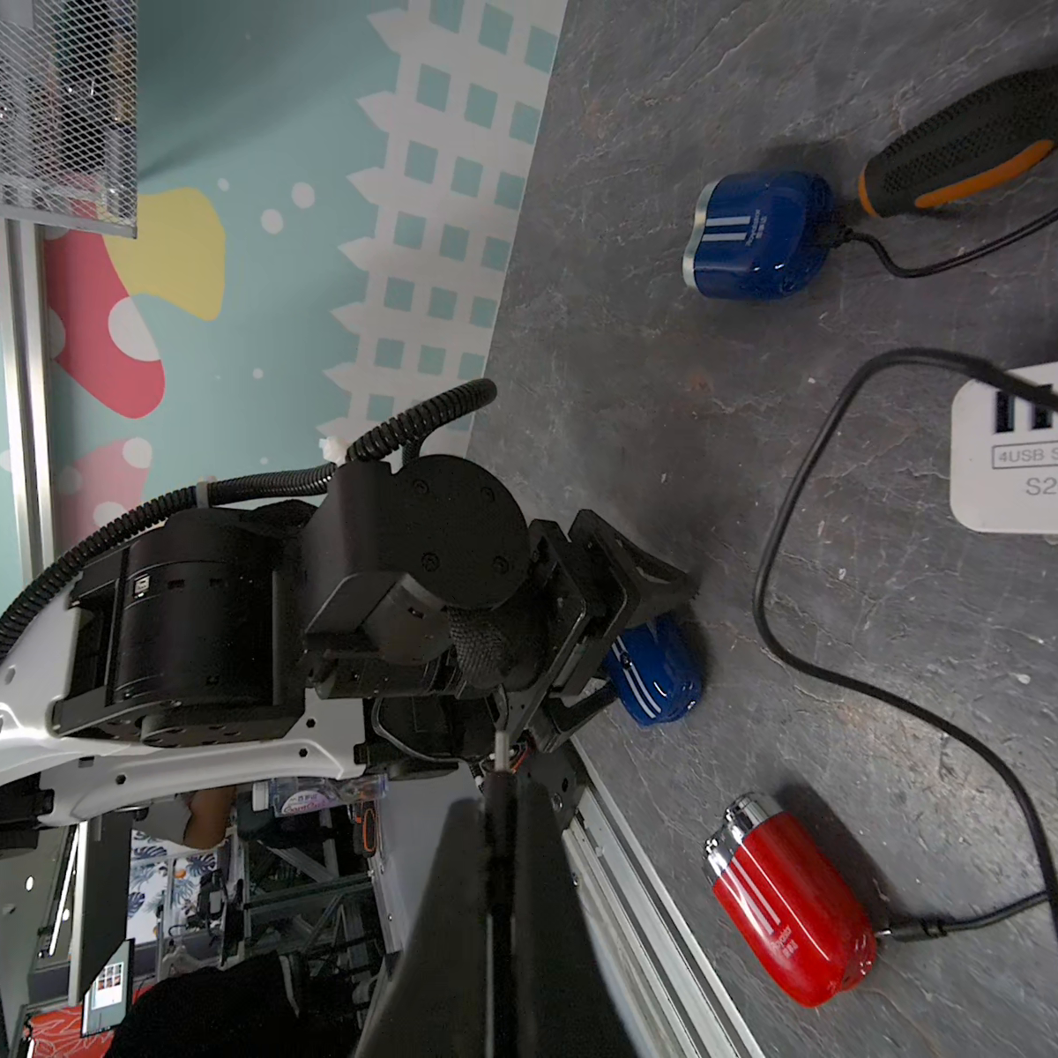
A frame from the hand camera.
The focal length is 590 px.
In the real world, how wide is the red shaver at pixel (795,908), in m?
Around 0.051 meters across.
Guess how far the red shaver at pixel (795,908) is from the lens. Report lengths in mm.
Approximately 247 millimeters.
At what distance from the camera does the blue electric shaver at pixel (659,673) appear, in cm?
I'd estimate 32.6 centimeters.
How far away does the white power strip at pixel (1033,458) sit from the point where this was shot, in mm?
Roughly 182 millimeters.
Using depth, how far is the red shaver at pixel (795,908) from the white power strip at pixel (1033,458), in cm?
My estimate is 18.6 centimeters.
